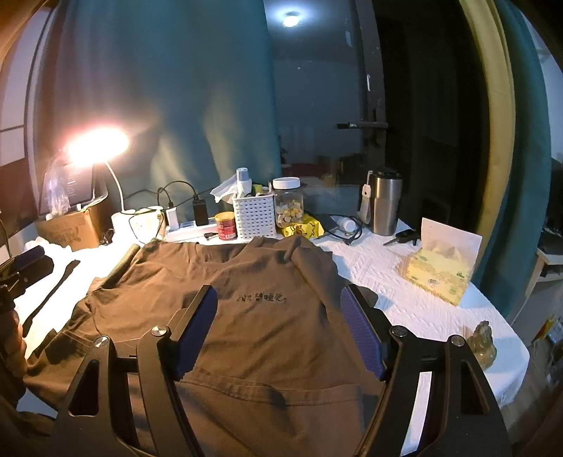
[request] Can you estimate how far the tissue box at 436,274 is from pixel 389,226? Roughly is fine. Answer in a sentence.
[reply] A straight line from pixel 389,226 to the tissue box at 436,274 would be 231 mm long.
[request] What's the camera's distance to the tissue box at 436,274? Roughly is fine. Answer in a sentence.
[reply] From the lens, the tissue box at 436,274 is about 279 mm away.
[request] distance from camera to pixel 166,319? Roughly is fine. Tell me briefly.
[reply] From the lens, pixel 166,319 is about 284 mm away.
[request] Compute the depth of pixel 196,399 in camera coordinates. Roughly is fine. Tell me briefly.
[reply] Measured from the camera, pixel 196,399 is 161 mm away.
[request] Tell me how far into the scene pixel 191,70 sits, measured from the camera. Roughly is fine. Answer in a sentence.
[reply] From the look of it, pixel 191,70 is 393 mm from the camera.
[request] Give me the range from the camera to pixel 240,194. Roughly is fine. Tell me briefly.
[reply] The z-distance from the camera to pixel 240,194 is 503 mm.
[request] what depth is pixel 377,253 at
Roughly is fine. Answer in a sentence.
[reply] Relative to the camera, pixel 377,253 sits at a depth of 432 mm.
